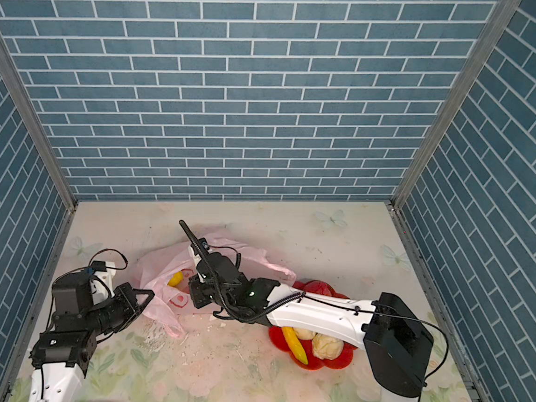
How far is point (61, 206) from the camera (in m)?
1.229
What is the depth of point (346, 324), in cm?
50.8
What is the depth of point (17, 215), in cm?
95.4
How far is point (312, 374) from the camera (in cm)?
85.2
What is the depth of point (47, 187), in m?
1.125
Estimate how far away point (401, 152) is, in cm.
111.6
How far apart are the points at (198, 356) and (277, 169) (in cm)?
65.1
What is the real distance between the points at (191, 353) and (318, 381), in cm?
32.6
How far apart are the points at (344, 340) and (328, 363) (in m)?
0.368
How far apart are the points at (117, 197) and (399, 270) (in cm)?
98.6
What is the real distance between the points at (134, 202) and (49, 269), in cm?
35.8
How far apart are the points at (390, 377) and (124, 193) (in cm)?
103.0
